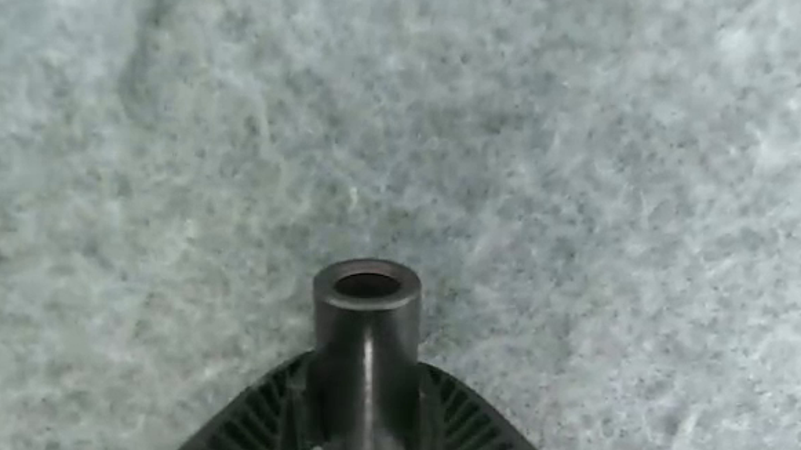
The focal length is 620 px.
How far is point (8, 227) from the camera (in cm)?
12.5
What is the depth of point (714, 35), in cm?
13.2
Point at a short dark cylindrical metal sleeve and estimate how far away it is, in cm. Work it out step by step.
Pixel: (368, 300)
Endpoints: (312, 363), (417, 365)
Apparent span = sqrt((417 - 312)^2 + (365 - 363)^2) = 105 px
Actual span ≈ 1.9 cm
Depth = focal length * actual span / apparent span = 620 * 1.9 / 105 = 11.2 cm
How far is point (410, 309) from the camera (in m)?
0.108
